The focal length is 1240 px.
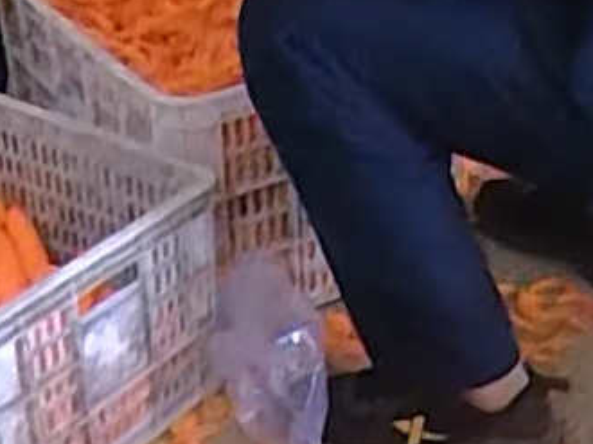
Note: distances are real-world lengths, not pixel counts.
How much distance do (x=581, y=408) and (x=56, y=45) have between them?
30.71 inches

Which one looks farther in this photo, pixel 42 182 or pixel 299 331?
pixel 42 182

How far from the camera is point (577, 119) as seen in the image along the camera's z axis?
114.5 centimetres

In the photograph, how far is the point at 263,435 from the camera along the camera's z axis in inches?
47.99

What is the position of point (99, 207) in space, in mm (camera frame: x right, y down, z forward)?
(-220, -16, 1378)

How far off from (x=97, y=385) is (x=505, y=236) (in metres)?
0.56

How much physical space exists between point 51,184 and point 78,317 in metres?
0.32

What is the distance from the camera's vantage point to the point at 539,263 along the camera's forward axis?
1.54 metres

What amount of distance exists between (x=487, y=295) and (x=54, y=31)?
27.49 inches

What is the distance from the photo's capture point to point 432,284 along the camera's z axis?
1.19m

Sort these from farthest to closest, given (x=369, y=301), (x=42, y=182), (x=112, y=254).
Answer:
1. (x=42, y=182)
2. (x=369, y=301)
3. (x=112, y=254)

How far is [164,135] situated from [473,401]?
440mm

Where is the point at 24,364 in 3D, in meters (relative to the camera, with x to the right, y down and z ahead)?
(-0.246, 0.128, 1.102)

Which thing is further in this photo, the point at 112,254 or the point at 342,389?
the point at 342,389

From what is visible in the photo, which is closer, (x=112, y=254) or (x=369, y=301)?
(x=112, y=254)

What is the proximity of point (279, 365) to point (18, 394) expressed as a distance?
251 millimetres

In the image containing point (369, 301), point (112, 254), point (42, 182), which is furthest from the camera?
point (42, 182)

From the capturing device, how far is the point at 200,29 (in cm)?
146.1

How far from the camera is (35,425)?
1.12 metres

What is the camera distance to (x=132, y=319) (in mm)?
1204

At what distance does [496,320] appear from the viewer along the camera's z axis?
1204 millimetres

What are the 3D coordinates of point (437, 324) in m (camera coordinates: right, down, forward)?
(0.138, 0.101, 1.216)

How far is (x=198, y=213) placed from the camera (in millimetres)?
1221
